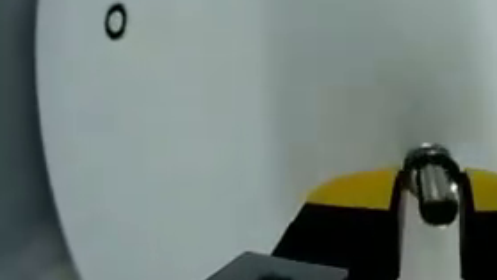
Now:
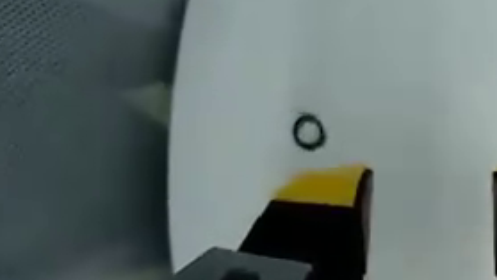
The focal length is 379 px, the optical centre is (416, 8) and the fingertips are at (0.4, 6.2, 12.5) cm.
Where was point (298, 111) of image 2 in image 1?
[111, 4]
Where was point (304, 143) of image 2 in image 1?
[112, 32]
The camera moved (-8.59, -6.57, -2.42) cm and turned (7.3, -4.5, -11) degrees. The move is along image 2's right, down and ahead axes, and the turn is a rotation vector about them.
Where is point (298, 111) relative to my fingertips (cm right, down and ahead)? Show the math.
Match in image 1: (111, 4)
Lens distortion: too large to triangulate
Depth ≈ 18.9 cm
Right of the camera ≈ -6.3 cm
Down from the camera ≈ 5.4 cm
From the fingertips = (right, down, depth) - fingertips = (-6.3, 5.4, 18.9) - (0.4, 6.2, 12.5) = (-6.7, -0.8, 6.4) cm
Between the fingers? no
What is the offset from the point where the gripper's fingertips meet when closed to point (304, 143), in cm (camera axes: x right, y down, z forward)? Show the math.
Match in image 1: (112, 32)
Lens distortion: too large to triangulate
Depth ≈ 18.3 cm
Right of the camera ≈ -5.9 cm
Down from the camera ≈ 7.0 cm
From the fingertips = (right, down, depth) - fingertips = (-5.9, 7.0, 18.3) - (0.4, 6.2, 12.5) = (-6.3, 0.8, 5.8) cm
Between the fingers? no
